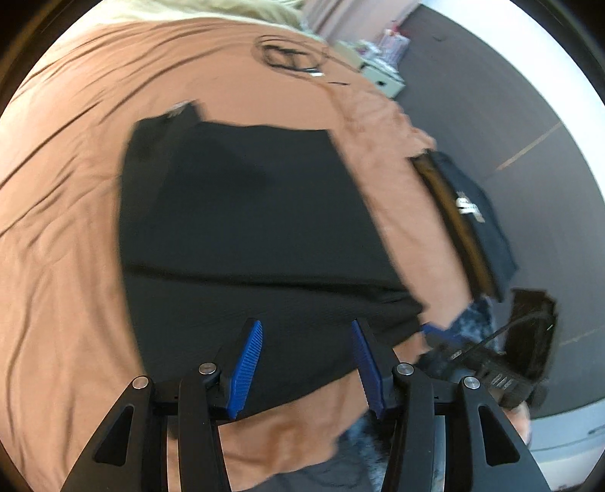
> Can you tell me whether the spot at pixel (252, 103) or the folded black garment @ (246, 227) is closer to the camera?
folded black garment @ (246, 227)
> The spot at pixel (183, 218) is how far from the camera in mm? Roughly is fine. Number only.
179
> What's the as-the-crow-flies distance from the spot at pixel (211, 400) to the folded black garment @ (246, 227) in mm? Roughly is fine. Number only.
157
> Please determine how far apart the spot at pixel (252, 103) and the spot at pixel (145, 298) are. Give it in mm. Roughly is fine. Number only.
347
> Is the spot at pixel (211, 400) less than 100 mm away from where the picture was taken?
yes
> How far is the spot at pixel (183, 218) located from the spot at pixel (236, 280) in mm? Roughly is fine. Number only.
70
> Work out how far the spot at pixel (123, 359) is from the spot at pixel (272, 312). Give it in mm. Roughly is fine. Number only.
134
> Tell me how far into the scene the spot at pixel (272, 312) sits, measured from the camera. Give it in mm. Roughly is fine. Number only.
184
